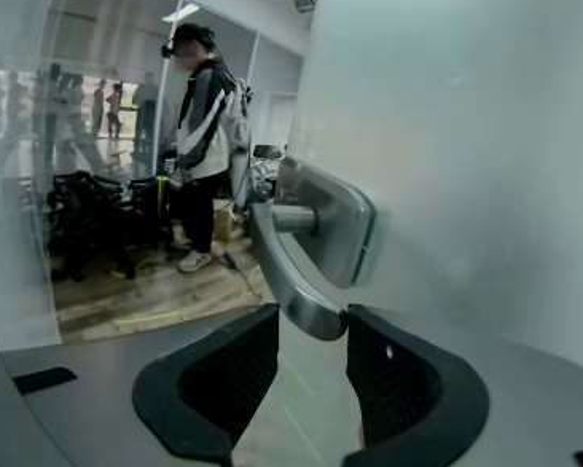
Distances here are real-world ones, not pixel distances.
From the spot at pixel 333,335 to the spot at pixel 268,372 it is 3.2 centimetres.
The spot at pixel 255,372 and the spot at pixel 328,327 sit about 3.5 centimetres from each other.
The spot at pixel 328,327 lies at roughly 10.4 centimetres from the camera.
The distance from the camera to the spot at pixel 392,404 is 8.2 centimetres.
